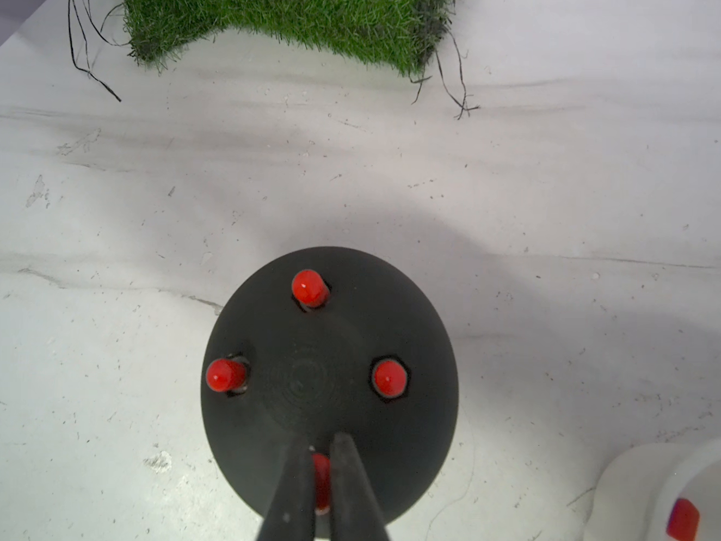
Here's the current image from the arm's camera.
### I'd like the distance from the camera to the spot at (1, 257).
about 27.3 centimeters

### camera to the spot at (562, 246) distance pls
about 25.7 centimeters

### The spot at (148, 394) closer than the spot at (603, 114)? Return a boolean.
true

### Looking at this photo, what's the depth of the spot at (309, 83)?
about 29.8 centimeters

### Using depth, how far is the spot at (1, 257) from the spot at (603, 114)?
about 48.2 centimeters

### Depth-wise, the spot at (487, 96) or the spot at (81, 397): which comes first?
the spot at (81, 397)

